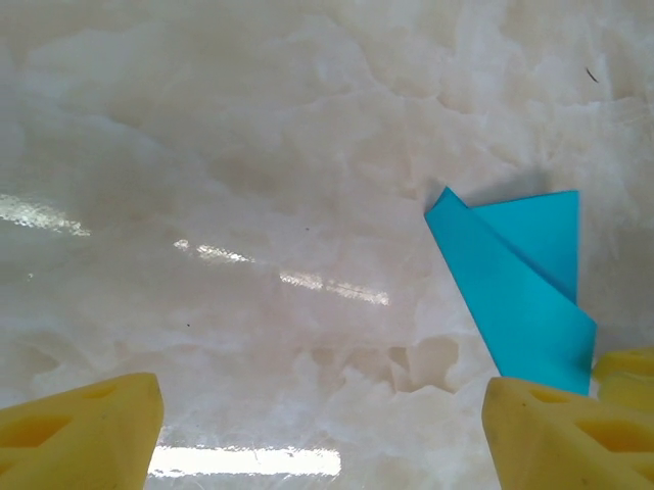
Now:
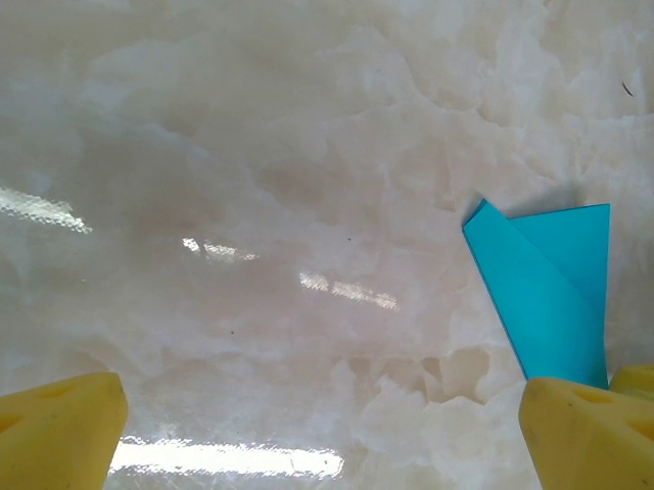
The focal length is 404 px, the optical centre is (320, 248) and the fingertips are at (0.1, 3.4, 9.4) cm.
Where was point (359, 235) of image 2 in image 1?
[317, 224]
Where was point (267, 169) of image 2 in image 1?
[219, 160]
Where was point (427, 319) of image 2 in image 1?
[392, 308]
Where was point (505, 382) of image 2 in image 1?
[475, 370]
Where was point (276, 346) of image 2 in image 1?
[235, 338]
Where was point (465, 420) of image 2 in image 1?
[435, 409]
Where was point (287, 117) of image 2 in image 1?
[238, 107]
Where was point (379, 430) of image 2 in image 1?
[346, 420]
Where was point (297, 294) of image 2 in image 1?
[255, 285]
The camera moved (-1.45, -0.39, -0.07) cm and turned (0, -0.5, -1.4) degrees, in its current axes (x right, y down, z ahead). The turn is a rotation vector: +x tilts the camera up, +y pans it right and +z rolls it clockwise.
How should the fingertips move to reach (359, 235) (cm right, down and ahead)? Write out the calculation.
Match in image 1: (317, 224)
Lens distortion: small
With the camera's turn undone = (317, 224) rotated by (0, 0.5, 1.4) degrees = (321, 224)
Disparity in x = 321 - 359 = -38 px
Pixels from centre = 321 - 320 = 1 px
Depth = (focal length * move right - pixels from centre * move ahead) / disparity = (404 * (-1.45) - 1 * (-0.07)) / (-38) = (-585.8 - (-0.07)) / (-38) = -585.73 / (-38) = 15.4 cm
Right of the camera = (x - centre x) * depth / focal length = (359 - 320) * 15.4 / 404 = 1.5 cm
Down from the camera = (y - centre y) * depth / focal length = (235 - 248) * 15.4 / 404 = -0.5 cm
Offset = (right, down, depth) - fingertips = (1.5, -0.5, 15.4) - (0.1, 3.4, 9.4) = (1.4, -3.9, 6.0) cm
Between the fingers? no
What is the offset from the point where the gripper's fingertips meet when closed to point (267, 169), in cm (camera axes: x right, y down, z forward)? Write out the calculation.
Match in image 1: (219, 160)
Lens distortion: small
With the camera's turn undone = (219, 160) rotated by (0, 0.5, 1.4) degrees = (225, 158)
Disparity in x = 225 - 267 = -42 px
Pixels from centre = 225 - 320 = -95 px
Depth = (focal length * move right - pixels from centre * move ahead) / disparity = (404 * (-1.45) - (-95) * (-0.07)) / (-42) = (-585.8 - 6.65) / (-42) = -592.45 / (-42) = 14.1 cm
Right of the camera = (x - centre x) * depth / focal length = (267 - 320) * 14.1 / 404 = -1.8 cm
Down from the camera = (y - centre y) * depth / focal length = (169 - 248) * 14.1 / 404 = -2.8 cm
Offset = (right, down, depth) - fingertips = (-1.8, -2.8, 14.1) - (0.1, 3.4, 9.4) = (-1.9, -6.2, 4.7) cm
Between the fingers? no
